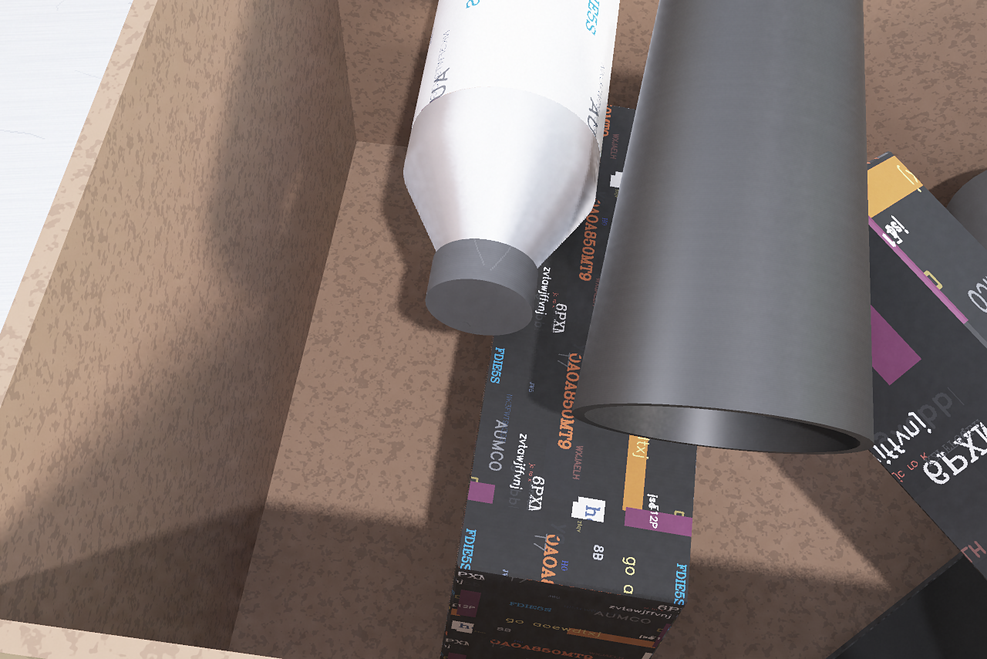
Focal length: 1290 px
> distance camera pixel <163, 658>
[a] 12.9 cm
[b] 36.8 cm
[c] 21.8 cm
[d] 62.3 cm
[c]
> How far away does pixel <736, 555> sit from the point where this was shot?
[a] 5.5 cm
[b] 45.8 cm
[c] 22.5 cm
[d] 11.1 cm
[b]
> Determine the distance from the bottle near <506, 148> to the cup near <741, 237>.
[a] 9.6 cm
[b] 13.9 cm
[a]
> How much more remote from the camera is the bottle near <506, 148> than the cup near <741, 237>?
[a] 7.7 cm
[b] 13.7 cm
[a]
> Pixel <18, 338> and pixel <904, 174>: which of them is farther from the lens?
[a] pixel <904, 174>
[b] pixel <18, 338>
[a]
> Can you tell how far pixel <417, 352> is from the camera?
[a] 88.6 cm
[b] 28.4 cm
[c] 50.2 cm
[c]
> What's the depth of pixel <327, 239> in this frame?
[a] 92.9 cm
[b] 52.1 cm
[b]
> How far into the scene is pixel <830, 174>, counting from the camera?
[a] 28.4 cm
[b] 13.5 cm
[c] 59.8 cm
[a]
